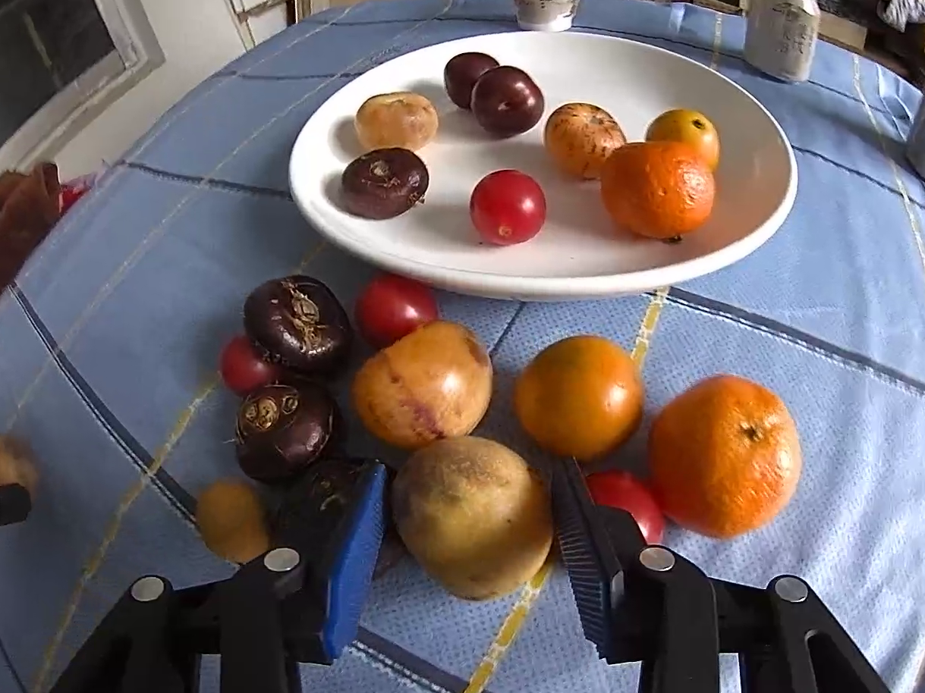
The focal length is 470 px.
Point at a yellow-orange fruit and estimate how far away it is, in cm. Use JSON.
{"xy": [423, 384], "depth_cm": 12.7}
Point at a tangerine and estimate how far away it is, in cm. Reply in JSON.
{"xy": [725, 456], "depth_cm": 10.4}
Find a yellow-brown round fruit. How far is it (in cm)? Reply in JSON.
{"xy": [473, 514], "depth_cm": 10.4}
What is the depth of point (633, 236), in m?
0.186
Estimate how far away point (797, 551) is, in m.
0.117
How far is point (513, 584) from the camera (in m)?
0.110
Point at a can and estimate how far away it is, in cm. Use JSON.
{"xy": [784, 29], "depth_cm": 24.8}
